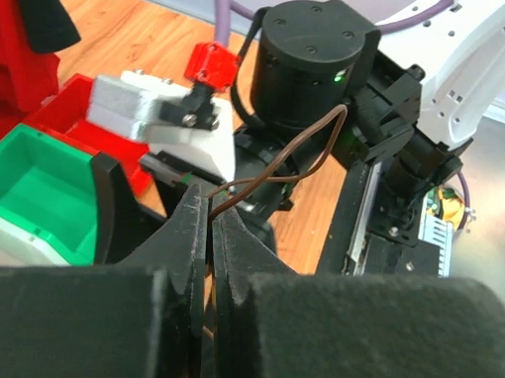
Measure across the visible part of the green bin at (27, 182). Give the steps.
Real size ≈ 12.1 cm
Edge pixels: (19, 227), (70, 146)
Size in pixels = sqrt((70 - 19)^2 + (227 - 146)^2) = 96 px
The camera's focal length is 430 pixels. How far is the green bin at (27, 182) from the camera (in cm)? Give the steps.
Distance = focal length * real size / size in pixels = 430 * 12.1 / 96 = 54.2 cm
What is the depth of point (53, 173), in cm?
59.9
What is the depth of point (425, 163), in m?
0.546
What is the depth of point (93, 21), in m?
0.850
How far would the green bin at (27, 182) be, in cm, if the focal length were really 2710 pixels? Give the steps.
Distance = focal length * real size / size in pixels = 2710 * 12.1 / 96 = 341.6 cm
